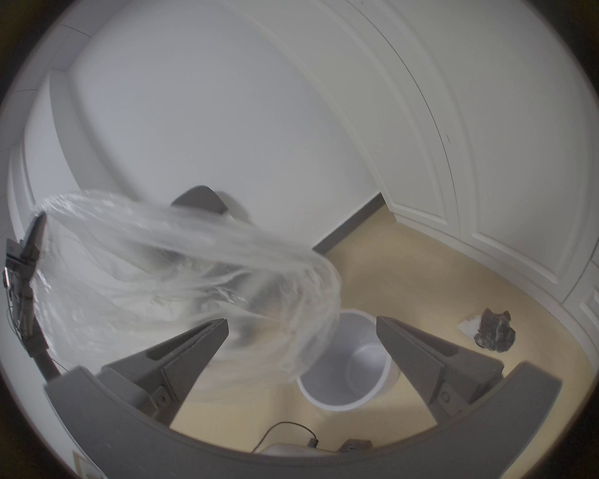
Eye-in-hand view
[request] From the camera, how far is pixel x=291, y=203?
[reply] 865 millimetres
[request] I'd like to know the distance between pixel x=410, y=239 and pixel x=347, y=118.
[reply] 586 millimetres
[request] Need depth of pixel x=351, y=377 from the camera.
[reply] 409 millimetres
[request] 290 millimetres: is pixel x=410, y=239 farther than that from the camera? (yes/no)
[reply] yes
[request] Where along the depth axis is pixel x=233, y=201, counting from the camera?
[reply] 798 millimetres
